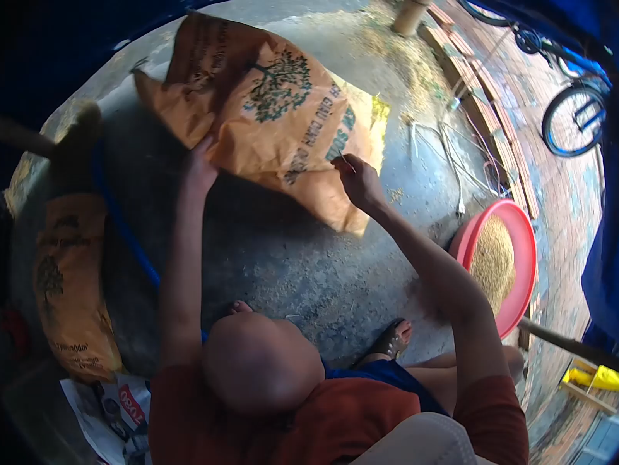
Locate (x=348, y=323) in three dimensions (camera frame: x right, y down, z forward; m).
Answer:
(0.099, 0.239, 0.586)

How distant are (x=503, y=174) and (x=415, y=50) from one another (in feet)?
1.818

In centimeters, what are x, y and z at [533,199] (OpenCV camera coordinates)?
(92.2, -13.6, 64.6)

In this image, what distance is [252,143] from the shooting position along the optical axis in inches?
15.75

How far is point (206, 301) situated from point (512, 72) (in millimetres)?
1769

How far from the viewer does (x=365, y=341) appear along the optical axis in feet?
1.960

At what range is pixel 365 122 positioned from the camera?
21.66 inches

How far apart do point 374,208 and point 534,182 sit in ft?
3.542

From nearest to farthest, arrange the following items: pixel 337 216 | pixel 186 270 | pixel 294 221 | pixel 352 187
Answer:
1. pixel 186 270
2. pixel 352 187
3. pixel 337 216
4. pixel 294 221

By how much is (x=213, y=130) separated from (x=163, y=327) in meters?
0.335

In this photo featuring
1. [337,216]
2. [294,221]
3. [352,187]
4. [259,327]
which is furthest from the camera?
[294,221]

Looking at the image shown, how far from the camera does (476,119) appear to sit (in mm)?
619

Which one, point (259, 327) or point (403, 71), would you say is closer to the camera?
point (259, 327)

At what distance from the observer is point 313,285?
0.567m

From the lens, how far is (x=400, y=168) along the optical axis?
1.998 ft

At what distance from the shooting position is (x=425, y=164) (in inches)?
24.59

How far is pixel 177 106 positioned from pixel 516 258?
109.8 cm

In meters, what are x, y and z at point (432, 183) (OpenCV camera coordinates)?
(0.363, -0.148, 0.631)

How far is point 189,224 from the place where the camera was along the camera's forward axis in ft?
1.124

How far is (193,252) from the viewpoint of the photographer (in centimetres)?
34.4

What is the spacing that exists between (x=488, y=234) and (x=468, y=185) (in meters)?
0.192

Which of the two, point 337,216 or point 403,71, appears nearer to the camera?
point 337,216

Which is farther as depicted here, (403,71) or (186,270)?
(403,71)
